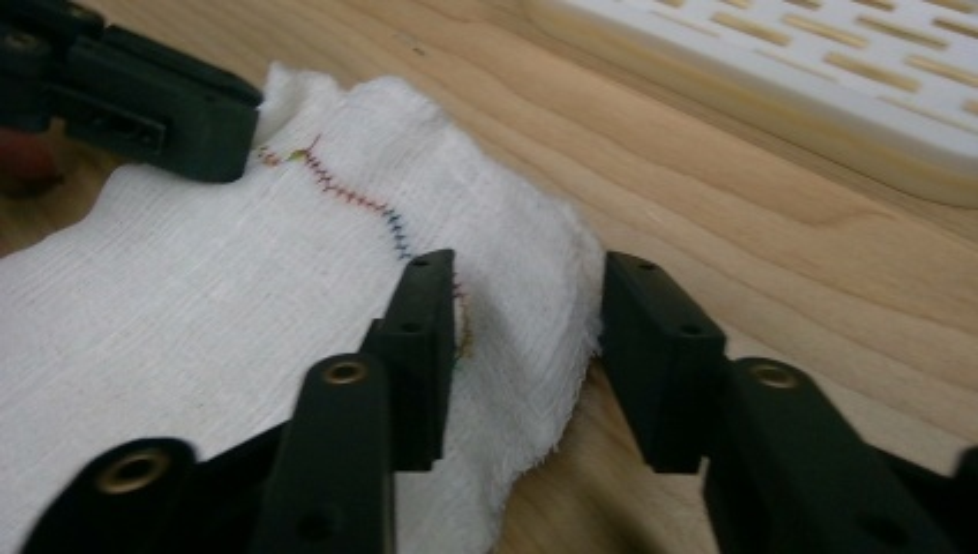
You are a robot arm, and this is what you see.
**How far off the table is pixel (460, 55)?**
0 cm

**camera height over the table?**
11 cm

